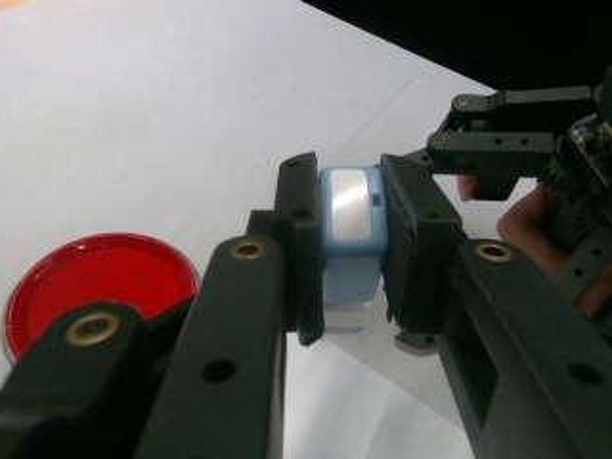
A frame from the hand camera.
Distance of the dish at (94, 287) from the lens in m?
0.186
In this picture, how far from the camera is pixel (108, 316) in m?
0.063
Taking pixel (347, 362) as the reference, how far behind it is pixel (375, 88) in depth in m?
0.176
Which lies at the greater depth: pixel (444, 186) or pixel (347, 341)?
pixel (444, 186)
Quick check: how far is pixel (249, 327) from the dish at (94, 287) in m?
0.153
